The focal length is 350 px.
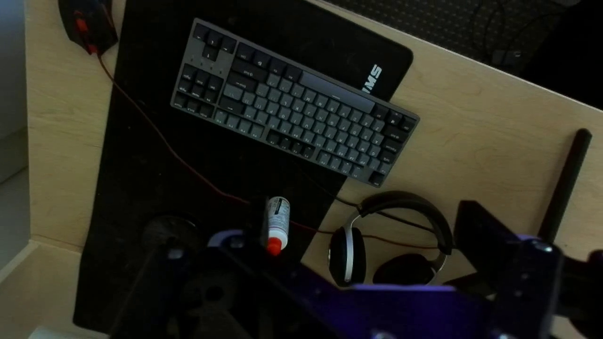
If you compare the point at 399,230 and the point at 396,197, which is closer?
the point at 396,197

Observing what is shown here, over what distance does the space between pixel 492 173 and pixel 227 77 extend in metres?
0.467

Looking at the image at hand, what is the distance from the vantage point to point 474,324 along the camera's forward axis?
0.271 ft

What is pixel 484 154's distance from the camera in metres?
0.578

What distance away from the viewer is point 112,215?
657 millimetres

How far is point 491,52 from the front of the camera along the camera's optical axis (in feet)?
4.221

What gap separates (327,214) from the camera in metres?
0.645

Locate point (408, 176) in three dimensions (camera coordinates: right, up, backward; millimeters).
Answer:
(186, -9, -602)

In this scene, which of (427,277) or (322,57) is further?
(427,277)

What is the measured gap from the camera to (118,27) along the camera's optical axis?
49.7 centimetres

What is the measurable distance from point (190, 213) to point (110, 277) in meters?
0.257

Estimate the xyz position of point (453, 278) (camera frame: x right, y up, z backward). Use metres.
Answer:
(0.315, -0.220, -0.715)

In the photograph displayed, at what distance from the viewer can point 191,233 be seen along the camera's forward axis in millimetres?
653

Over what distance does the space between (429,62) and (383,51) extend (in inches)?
2.85

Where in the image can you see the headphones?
(411, 200)

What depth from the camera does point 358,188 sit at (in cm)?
61.7

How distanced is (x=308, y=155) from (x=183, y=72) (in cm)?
22.1

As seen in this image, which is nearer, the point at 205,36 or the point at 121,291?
the point at 205,36
